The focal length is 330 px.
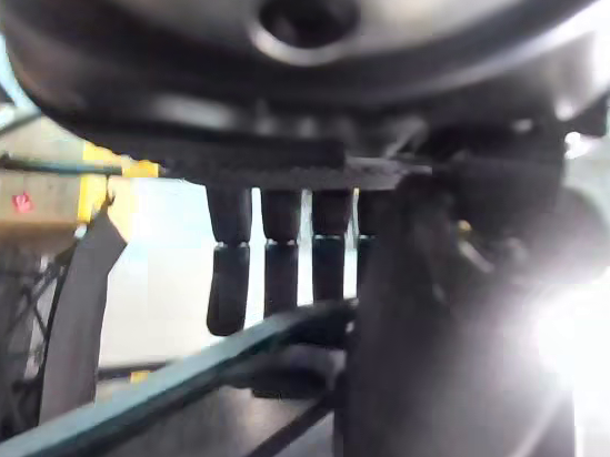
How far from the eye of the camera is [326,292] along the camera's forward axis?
128 mm

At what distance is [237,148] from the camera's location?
0.181 ft

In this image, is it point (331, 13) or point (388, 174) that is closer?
point (331, 13)

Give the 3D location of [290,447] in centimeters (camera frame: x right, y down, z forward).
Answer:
(-0.4, 5.7, 8.2)

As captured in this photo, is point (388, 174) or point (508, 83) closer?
point (508, 83)

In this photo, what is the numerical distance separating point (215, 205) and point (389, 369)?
8.0cm

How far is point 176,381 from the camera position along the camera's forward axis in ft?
0.235

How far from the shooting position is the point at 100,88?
49mm

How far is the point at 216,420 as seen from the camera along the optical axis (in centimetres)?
7.7

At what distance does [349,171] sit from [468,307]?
34 mm

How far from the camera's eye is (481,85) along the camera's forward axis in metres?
0.045

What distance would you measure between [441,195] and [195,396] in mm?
68

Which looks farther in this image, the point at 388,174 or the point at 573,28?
the point at 388,174

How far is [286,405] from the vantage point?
8.3 cm

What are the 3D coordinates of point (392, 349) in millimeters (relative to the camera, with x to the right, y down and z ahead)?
(15, 20, 54)

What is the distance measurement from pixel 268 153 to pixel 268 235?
0.239 feet

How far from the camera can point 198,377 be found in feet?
0.243

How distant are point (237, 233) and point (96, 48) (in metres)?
0.080

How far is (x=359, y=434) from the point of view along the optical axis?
0.059 metres

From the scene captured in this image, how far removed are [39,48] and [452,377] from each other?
76 mm

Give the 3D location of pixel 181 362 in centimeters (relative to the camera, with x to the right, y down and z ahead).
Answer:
(-2.9, 3.1, 7.5)
